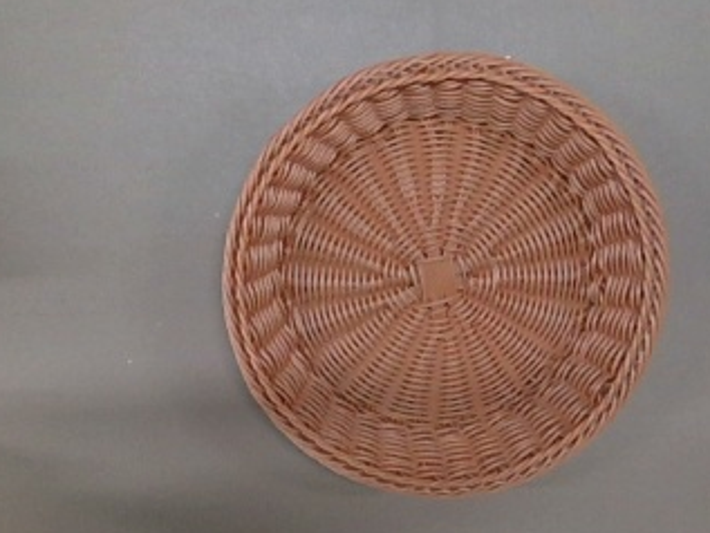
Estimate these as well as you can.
* **width across the round reddish-brown basket:** 0.292 m
